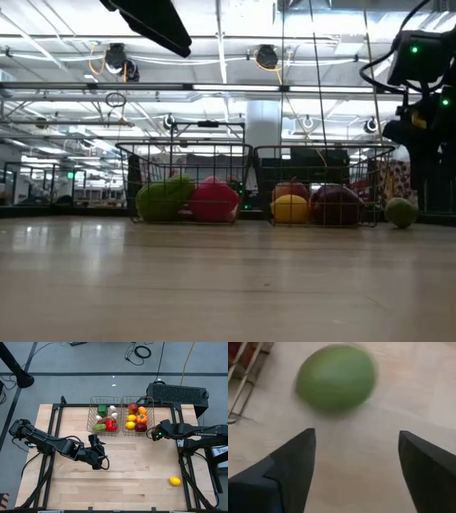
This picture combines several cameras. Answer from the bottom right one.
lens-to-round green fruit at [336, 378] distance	14.1 cm.
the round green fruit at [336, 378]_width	5.6 cm.
